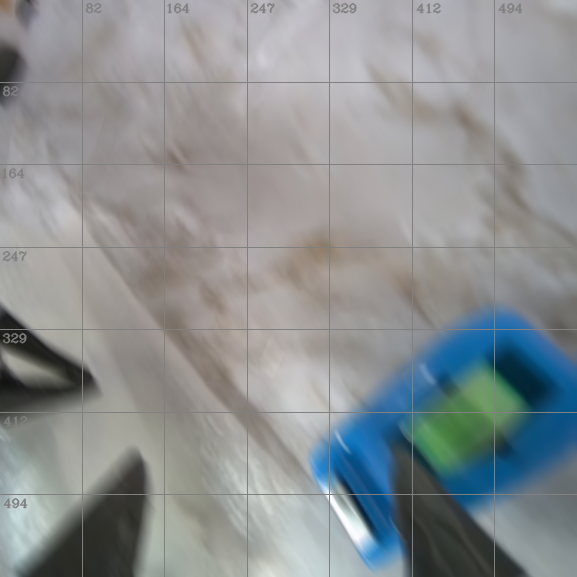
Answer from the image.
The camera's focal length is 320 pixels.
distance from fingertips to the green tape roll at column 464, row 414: 7.4 cm
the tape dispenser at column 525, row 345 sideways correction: 9.9 cm to the right
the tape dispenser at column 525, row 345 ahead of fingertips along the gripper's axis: 4.2 cm
